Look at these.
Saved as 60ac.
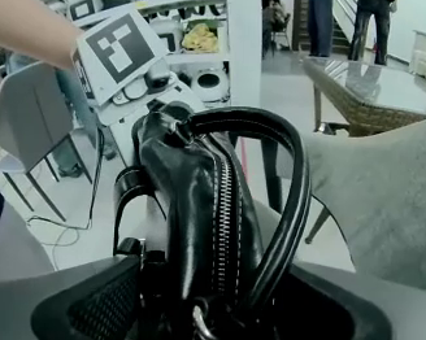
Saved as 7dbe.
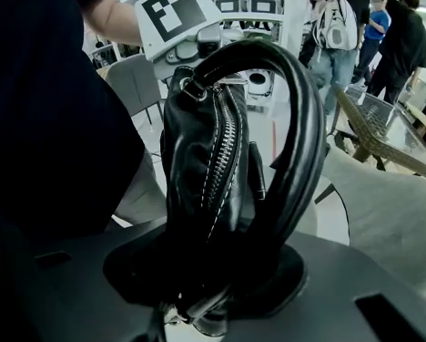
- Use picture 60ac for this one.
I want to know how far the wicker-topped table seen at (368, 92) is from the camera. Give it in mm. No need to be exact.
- The camera is 461mm from the wicker-topped table seen at (368, 92).
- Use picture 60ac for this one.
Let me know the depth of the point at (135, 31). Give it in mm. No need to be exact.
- I'd estimate 156mm.
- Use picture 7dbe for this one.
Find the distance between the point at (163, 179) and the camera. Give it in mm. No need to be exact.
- Somewhere near 1231mm.
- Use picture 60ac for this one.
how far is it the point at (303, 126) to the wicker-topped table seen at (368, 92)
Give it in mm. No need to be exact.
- It comes to 1203mm.
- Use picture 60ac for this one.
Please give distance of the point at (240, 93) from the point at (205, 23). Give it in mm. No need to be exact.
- Somewhere around 655mm.
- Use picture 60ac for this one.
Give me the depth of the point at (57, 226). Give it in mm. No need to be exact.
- 1094mm.
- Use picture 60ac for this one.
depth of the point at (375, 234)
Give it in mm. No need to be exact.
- The depth is 233mm.
